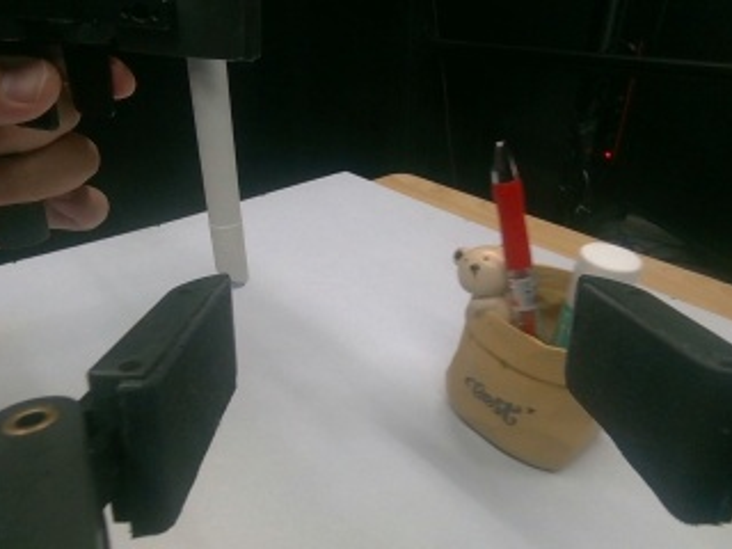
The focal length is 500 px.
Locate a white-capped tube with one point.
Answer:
(600,266)

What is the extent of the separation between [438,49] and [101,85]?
4.454 feet

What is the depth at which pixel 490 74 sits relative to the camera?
52.77 inches

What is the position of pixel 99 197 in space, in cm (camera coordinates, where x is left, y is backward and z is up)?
(12.7, -23.1, 3.6)

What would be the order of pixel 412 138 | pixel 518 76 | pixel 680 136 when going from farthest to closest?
1. pixel 680 136
2. pixel 412 138
3. pixel 518 76

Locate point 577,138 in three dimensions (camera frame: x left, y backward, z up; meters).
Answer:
(-0.749, -1.783, 0.483)

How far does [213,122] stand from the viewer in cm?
17.2

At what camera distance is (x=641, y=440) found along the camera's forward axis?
0.083m

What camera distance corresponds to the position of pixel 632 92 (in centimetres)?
185.1

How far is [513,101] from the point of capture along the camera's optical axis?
1381mm

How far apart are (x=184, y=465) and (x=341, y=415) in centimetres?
21.3

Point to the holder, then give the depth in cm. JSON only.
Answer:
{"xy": [518, 383], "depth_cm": 23.1}

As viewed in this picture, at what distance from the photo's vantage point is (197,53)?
0.497 feet

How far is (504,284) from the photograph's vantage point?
230 mm

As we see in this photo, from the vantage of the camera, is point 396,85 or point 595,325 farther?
point 396,85

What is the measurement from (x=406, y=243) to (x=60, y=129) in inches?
12.62

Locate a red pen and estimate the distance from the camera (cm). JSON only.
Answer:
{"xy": [513, 234], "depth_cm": 21.2}

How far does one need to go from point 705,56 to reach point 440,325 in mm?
1826

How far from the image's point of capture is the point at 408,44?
1.408 meters

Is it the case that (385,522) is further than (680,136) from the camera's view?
No
